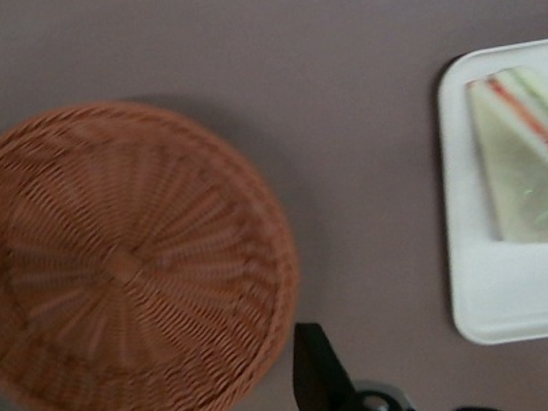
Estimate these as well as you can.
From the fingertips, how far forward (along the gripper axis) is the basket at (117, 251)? 29 cm
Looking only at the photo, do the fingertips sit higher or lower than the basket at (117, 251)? lower
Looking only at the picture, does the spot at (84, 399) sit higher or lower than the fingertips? lower
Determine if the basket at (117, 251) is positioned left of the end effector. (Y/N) Y
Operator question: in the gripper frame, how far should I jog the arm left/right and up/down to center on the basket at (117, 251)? 7 cm left; 8 cm down
